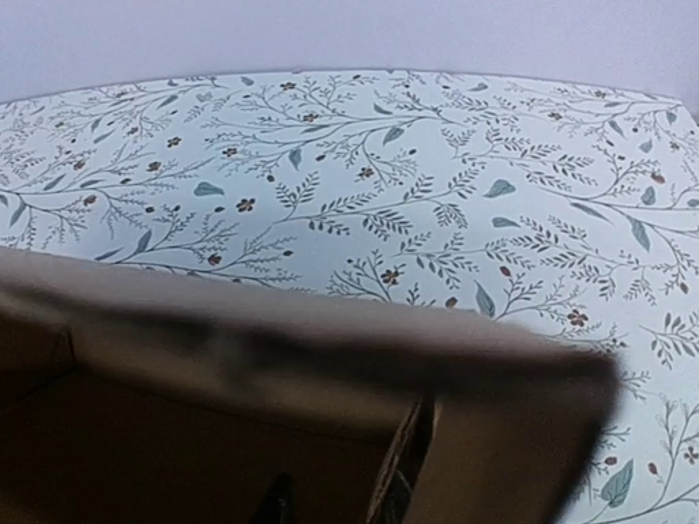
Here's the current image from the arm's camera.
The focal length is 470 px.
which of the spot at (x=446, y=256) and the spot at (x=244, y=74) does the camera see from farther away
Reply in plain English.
Out of the spot at (x=446, y=256) and the spot at (x=244, y=74), the one further from the camera is the spot at (x=244, y=74).
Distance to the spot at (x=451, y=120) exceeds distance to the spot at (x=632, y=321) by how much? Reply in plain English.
How much farther the spot at (x=451, y=120) is than the spot at (x=632, y=321) from the camera: 150 millimeters.
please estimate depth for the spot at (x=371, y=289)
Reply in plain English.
Relative to the camera, the spot at (x=371, y=289) sits at a depth of 327 millimeters.
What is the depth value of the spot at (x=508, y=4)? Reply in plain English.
From where the picture was taken, the spot at (x=508, y=4) is about 426 millimeters away.
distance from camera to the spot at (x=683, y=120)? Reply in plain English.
The spot at (x=683, y=120) is at a depth of 438 millimeters.
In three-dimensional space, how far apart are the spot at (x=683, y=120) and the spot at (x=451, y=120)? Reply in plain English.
distance from the spot at (x=683, y=120) to the spot at (x=451, y=120) is roughly 298 millimeters
